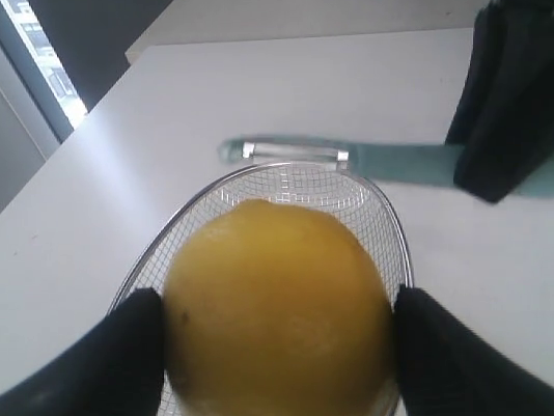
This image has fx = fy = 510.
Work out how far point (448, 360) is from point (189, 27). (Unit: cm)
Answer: The actual distance between point (448, 360) and point (189, 27) is close to 91 centimetres.
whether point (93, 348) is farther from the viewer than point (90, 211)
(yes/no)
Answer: No
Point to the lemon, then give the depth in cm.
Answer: (279, 325), 10 centimetres
